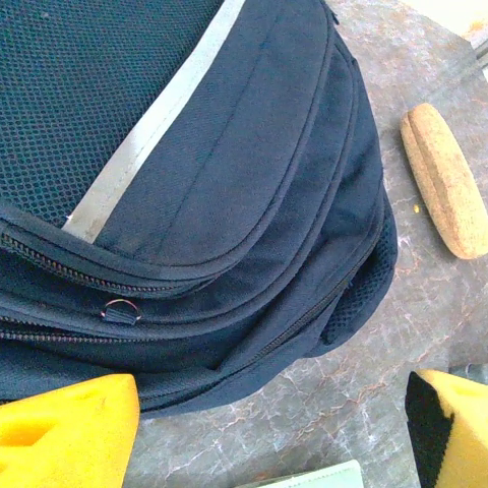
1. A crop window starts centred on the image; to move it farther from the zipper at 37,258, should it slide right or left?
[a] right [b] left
[a] right
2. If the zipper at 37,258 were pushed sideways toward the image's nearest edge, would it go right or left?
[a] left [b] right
[a] left
